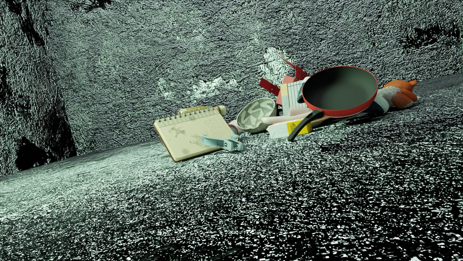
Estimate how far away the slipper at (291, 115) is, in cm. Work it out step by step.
Edge pixels: (260, 119), (311, 110)
True size across the view ≈ 18.5 cm
Size in pixels = √((311 − 260)² + (119 − 110)²) = 52 px
Focal length ≈ 330 px
Distance from the camera = focal length × true size / size in pixels = 330 × 18.5 / 52 = 117.4 cm
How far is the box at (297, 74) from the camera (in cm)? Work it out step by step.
Edge pixels: (277, 51), (277, 103)
True size across the view ≈ 23.7 cm
Size in pixels = 103 − 51 = 52 px
Distance from the camera = focal length × true size / size in pixels = 330 × 23.7 / 52 = 150.4 cm
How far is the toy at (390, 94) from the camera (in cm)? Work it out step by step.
Edge pixels: (363, 111), (417, 99)
True size across the view ≈ 18.6 cm
Size in pixels = √((417 − 363)² + (111 − 99)²) = 55 px
Distance from the camera = focal length × true size / size in pixels = 330 × 18.6 / 55 = 111.6 cm
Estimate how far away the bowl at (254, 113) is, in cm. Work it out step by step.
Edge pixels: (237, 115), (276, 114)
True size across the view ≈ 16.0 cm
Size in pixels = √((276 − 237)² + (115 − 114)²) = 39 px
Distance from the camera = focal length × true size / size in pixels = 330 × 16.0 / 39 = 135.4 cm
